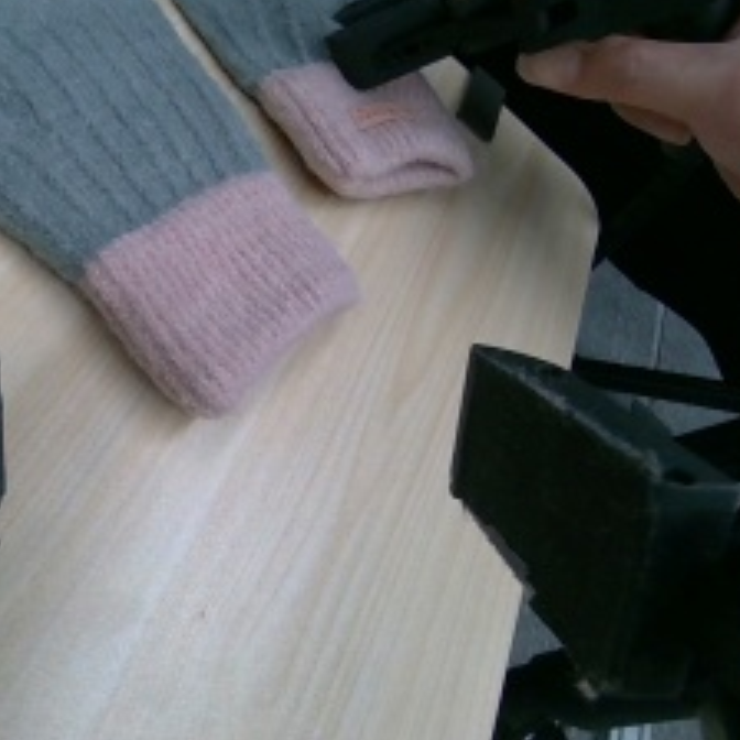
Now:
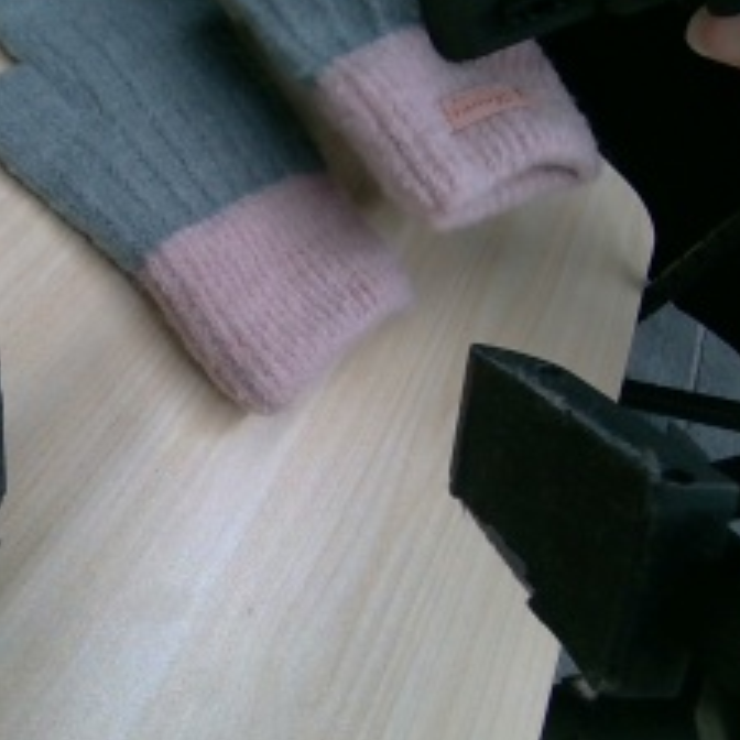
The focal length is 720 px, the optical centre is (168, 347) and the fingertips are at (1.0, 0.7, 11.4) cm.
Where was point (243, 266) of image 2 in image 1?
[184, 271]
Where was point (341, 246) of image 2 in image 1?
[284, 245]
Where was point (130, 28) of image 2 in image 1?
[66, 34]
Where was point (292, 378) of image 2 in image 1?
[236, 380]
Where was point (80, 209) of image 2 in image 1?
[18, 220]
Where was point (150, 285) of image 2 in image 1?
[91, 294]
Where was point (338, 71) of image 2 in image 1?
[274, 78]
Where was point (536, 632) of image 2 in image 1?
[490, 619]
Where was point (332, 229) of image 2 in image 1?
[273, 229]
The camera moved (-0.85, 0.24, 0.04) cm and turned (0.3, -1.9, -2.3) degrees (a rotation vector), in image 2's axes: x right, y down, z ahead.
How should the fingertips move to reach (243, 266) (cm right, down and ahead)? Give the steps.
Match in image 1: (184, 271)
Lens distortion: small
Corrected for the turn = (184, 271) rotated by (-0.3, 1.9, 2.3) degrees = (211, 276)
Parallax in x = 211 − 243 = -32 px
Pixels from centre = 211 − 168 = 43 px
Depth = (focal length × move right − pixels from centre × move ahead) ÷ parallax = (720 × (-0.85) − 43 × 0.04) ÷ (-32) = (-612 − 1.72) ÷ (-32) = -613.72 ÷ (-32) = 19.2 cm
Right of the camera = (x − centre x) × depth ÷ focal length = (243 − 168) × 19.2 ÷ 720 = 2.0 cm
Down from the camera = (y − centre y) × depth ÷ focal length = (266 − 347) × 19.2 ÷ 720 = -2.2 cm
Offset = (right, down, depth) − fingertips = (2.0, -2.2, 19.2) − (1.0, 0.7, 11.4) = (1.0, -2.9, 7.8) cm
Between the fingers? no
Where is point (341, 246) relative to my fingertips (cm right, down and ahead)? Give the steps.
Match in image 1: (284, 245)
Lens distortion: small
Corrected for the turn = (284, 245) rotated by (-0.3, 1.9, 2.3) degrees = (312, 253)
Parallax in x = 312 − 341 = -29 px
Pixels from centre = 312 − 168 = 144 px
Depth = (focal length × move right − pixels from centre × move ahead) ÷ parallax = (720 × (-0.85) − 144 × 0.04) ÷ (-29) = (-612 − 5.76) ÷ (-29) = -617.76 ÷ (-29) = 21.3 cm
Right of the camera = (x − centre x) × depth ÷ focal length = (341 − 168) × 21.3 ÷ 720 = 5.1 cm
Down from the camera = (y − centre y) × depth ÷ focal length = (246 − 347) × 21.3 ÷ 720 = -3.0 cm
Offset = (right, down, depth) − fingertips = (5.1, -3.0, 21.3) − (1.0, 0.7, 11.4) = (4.1, -3.7, 9.9) cm
Between the fingers? no
